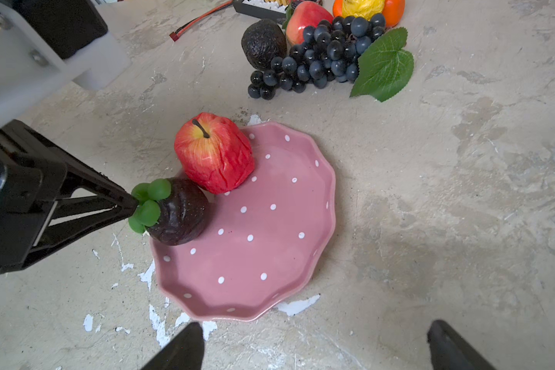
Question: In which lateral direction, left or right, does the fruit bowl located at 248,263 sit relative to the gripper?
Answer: Left, that's it.

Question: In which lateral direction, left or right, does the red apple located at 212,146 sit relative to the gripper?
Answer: Left, that's it.

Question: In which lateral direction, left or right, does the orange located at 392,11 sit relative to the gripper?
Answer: Right, that's it.

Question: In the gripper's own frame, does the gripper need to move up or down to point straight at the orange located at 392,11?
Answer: In gripper coordinates, the vertical direction toward the orange located at 392,11 is up.

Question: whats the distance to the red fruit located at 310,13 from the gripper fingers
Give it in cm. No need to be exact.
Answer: The red fruit located at 310,13 is 35 cm away.

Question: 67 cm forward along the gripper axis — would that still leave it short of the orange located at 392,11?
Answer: No.

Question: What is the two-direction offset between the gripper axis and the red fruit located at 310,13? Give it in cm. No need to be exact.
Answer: To line the gripper up with the red fruit located at 310,13 in its own frame, it should move 1 cm to the left and 13 cm up.

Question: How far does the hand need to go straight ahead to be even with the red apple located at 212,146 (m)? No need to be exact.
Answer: Looks like 0.16 m.

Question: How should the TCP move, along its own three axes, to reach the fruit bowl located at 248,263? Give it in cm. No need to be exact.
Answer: It's 6 cm to the left, 8 cm down and 13 cm forward in the gripper's frame.

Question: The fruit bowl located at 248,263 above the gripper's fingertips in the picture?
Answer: Yes.

